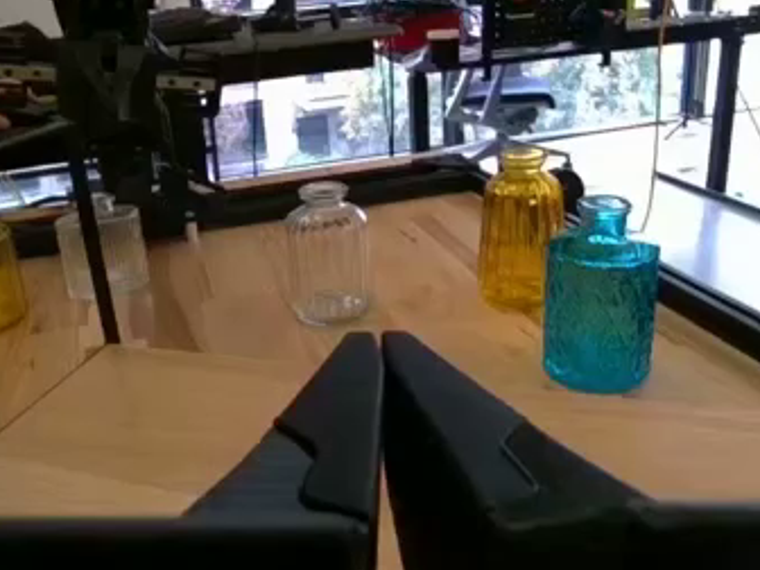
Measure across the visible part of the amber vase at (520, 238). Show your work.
Actual size: about 11.8 cm
Edge pixels: (514, 309), (528, 149)
Apparent size = sqrt((528 - 514)^2 + (309 - 149)^2) = 161 px
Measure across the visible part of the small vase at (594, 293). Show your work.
Actual size: about 5.9 cm
Edge pixels: (549, 290), (655, 298)
Apparent size = sqrt((655 - 549)^2 + (298 - 290)^2) = 106 px
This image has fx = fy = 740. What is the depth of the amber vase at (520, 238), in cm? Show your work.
Distance = focal length * actual size / apparent size = 740 * 11.8 / 161 = 54.2 cm
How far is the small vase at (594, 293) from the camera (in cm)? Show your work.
Distance = focal length * actual size / apparent size = 740 * 5.9 / 106 = 41.2 cm
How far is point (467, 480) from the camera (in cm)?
6.4
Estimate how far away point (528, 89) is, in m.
3.481
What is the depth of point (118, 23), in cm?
57.6
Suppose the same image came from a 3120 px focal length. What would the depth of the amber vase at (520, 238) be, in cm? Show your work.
Distance = focal length * actual size / apparent size = 3120 * 11.8 / 161 = 228.7 cm
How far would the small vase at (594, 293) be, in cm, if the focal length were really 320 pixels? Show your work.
Distance = focal length * actual size / apparent size = 320 * 5.9 / 106 = 17.8 cm
